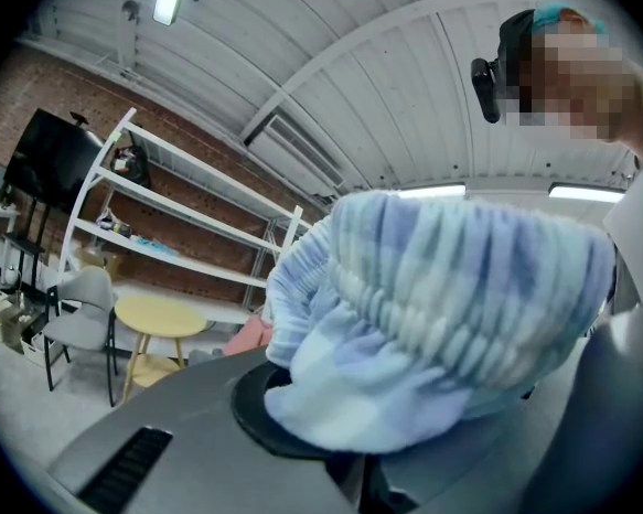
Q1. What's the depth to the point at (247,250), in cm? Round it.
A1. 219

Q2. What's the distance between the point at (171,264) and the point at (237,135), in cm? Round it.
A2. 184

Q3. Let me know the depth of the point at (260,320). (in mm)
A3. 1051

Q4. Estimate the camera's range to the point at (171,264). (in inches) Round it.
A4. 60

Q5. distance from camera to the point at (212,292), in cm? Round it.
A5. 189

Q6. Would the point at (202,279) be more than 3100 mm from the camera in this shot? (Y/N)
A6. N

